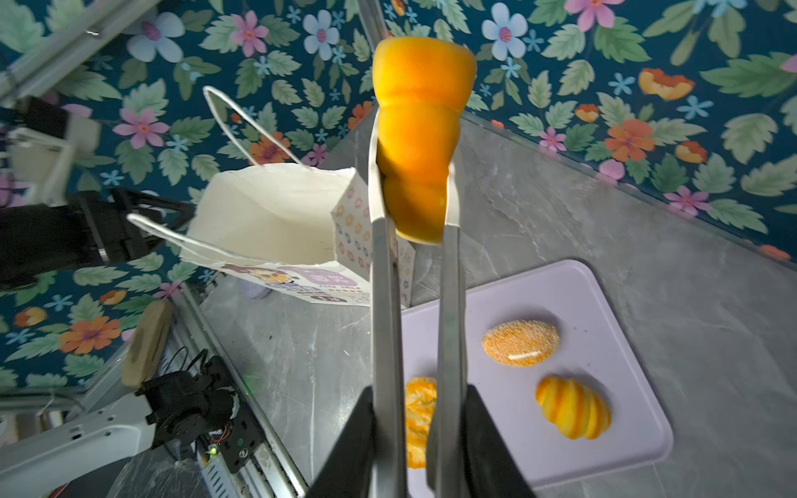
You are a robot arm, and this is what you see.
**So how far away from us is the lilac tray in this picture? I need it in meters.**
about 0.465 m

**Estimate the real-world distance between the speckled bun at pixel [521, 343] and the big orange plush toy at pixel [424, 69]. I need it in meters.**
about 0.381 m

